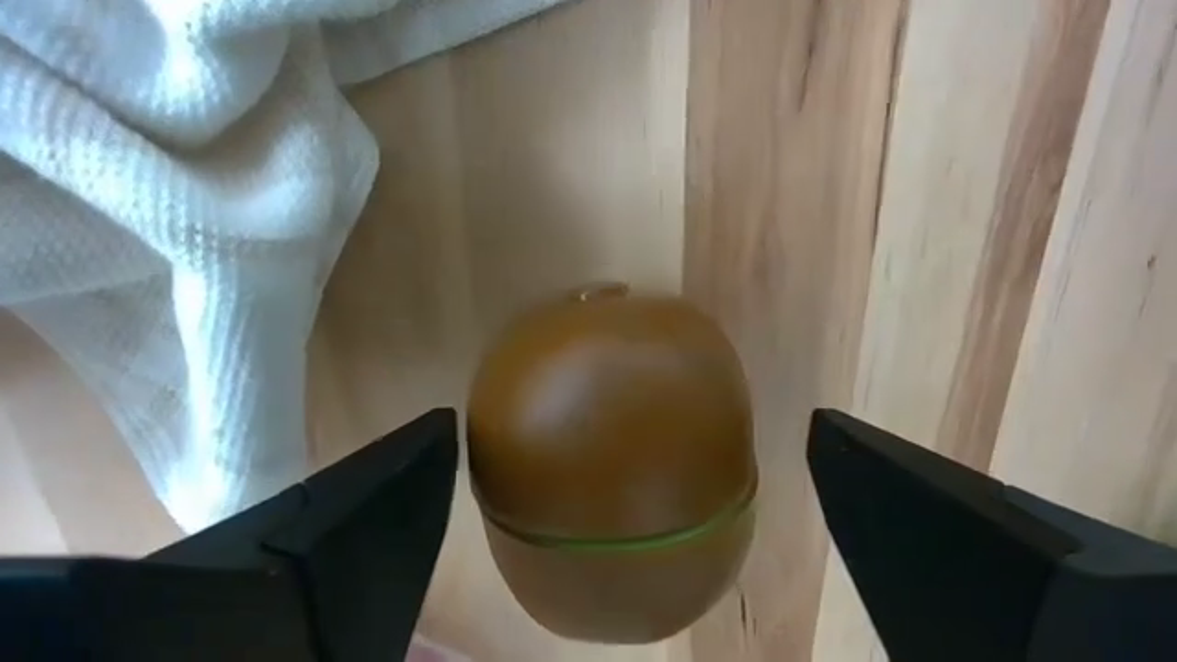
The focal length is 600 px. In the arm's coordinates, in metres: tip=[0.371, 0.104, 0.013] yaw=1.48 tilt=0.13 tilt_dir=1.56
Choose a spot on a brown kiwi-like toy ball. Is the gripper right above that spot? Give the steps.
Brown kiwi-like toy ball: at (611, 410)
Going straight down, the gripper lands at: (647, 440)
Offset right in the image ≈ -0.008 m
Offset up in the image ≈ 0.012 m
Image right, in the arm's axes = (cos(yaw), sin(yaw)) = (cos(1.48), sin(1.48)) = (0.091, 0.996)
Image up, in the arm's axes = (-sin(yaw), cos(yaw)) = (-0.996, 0.091)
Move = offset right × image right + offset up × image up = -0.008 × (0.091, 0.996) + 0.012 × (-0.996, 0.091) = (-0.013, -0.007) m
Goal = tip + move = (0.371, 0.104) + (-0.013, -0.007) = (0.358, 0.097) m
Length of the move = √((-0.013)² + (-0.007)²) = 0.015 m
Lined up (within 0.02 m)? 0.015 < 0.02, so yes
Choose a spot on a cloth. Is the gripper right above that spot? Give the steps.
Cloth: at (190, 157)
Going straight down, the gripper lands at: (647, 440)
Offset right in the image ≈ -0.063 m
Offset up in the image ≈ 0.052 m
Image right, in the arm's axes = (cos(yaw), sin(yaw)) = (cos(1.48), sin(1.48)) = (0.091, 0.996)
Image up, in the arm's axes = (-sin(yaw), cos(yaw)) = (-0.996, 0.091)
Move = offset right × image right + offset up × image up = -0.063 × (0.091, 0.996) + 0.052 × (-0.996, 0.091) = (-0.058, -0.058) m
Goal = tip + move = (0.371, 0.104) + (-0.058, -0.058) = (0.313, 0.046) m
Length of the move = √((-0.058)² + (-0.058)²) = 0.082 m
Lined up (within 0.02 m)? 0.082 ≥ 0.02, so no
